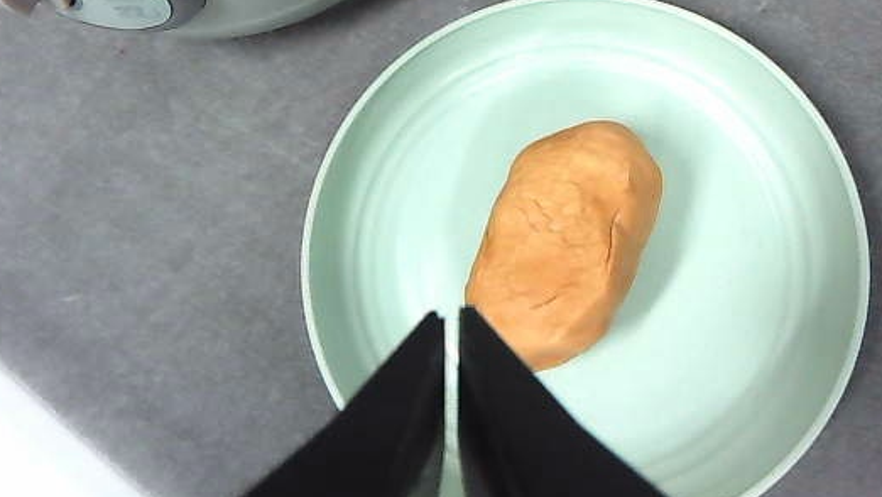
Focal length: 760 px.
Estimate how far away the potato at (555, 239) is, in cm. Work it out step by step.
Actual span: about 5.1 cm
Opposite edges: (490, 215), (636, 269)
Span in the image = sqrt((636 - 490)^2 + (269 - 215)^2) = 156 px
Distance from the camera = focal length * actual span / span in the image = 760 * 5.1 / 156 = 24.8 cm
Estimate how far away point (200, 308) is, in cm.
32.9
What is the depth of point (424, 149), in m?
0.319
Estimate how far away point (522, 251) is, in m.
0.245
